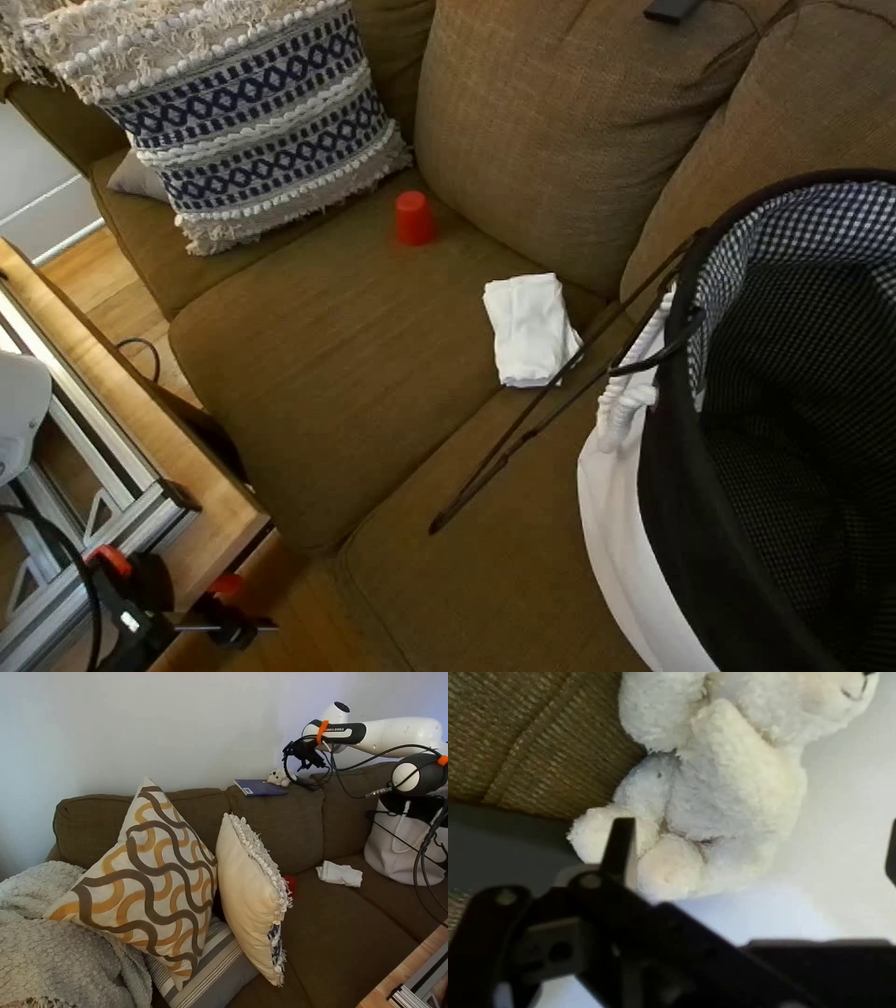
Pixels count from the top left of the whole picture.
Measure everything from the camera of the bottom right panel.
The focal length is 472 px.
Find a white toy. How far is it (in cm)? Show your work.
Position in the image: (738, 771)
Edge pixels: (622, 685), (803, 796)
Apparent size = sqrt((803 - 622)^2 + (796 - 685)^2) = 212 px
Physical size ≈ 9.7 cm
Distance from the camera = focal length * physical size / apparent size = 472 * 9.7 / 212 = 21.6 cm
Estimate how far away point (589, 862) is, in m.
0.25
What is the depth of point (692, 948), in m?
0.09
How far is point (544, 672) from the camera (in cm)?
20.6
